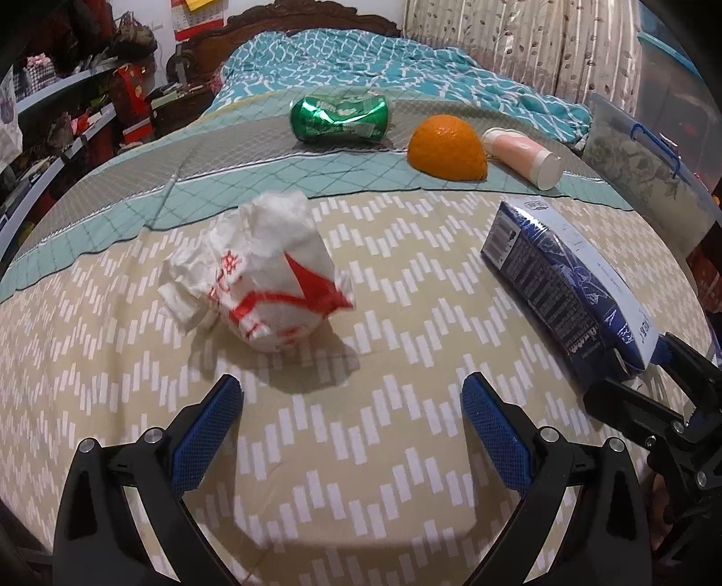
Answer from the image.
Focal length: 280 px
Find the depth of the spot at 233,315. Answer in centimeters. 9.9 centimetres
between the spot at 510,474 and the spot at 346,367 which is further from camera the spot at 346,367
Guess how far the spot at 202,455 is from the lens. Answer in centimeters. 7.1 centimetres
Depth estimate for the spot at 223,136, please. Answer in centimeters. 30.8 centimetres
